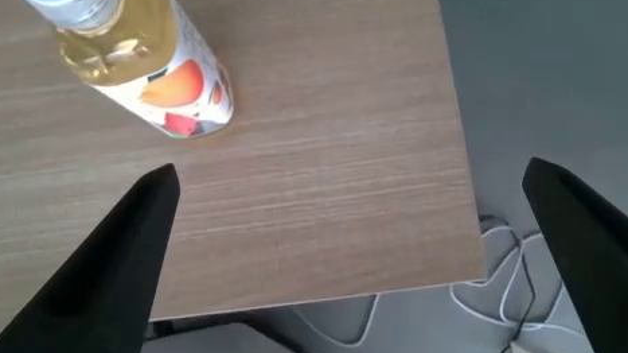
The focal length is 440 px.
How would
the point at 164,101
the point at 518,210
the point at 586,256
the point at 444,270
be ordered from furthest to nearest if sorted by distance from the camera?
the point at 518,210 > the point at 444,270 > the point at 164,101 > the point at 586,256

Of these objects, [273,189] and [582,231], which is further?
[273,189]

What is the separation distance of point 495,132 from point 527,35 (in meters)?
0.273

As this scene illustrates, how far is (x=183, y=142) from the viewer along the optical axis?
377mm

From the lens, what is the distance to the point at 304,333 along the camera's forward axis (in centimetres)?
104.7

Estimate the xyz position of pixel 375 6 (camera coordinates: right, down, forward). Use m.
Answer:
(0.054, -0.149, 0.392)

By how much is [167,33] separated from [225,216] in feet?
0.540

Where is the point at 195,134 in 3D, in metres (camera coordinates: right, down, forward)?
(-0.096, -0.034, 0.357)

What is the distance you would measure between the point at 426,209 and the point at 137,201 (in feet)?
0.946

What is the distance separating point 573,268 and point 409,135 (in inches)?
10.78

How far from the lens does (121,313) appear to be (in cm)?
8.5

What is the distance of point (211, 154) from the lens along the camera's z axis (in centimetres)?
37.4

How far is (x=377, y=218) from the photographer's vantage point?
35.9 cm

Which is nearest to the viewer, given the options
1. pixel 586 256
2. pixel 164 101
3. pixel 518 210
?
pixel 586 256

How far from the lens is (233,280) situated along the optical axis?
0.356m

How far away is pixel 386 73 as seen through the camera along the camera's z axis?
1.244 ft

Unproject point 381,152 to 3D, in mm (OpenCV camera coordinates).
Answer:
(56, -19, 367)

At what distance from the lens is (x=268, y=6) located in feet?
1.303

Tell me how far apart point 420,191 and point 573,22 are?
106.7 centimetres

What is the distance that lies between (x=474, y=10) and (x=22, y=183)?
3.704ft

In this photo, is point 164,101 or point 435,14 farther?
point 435,14

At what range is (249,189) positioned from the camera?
1.204ft
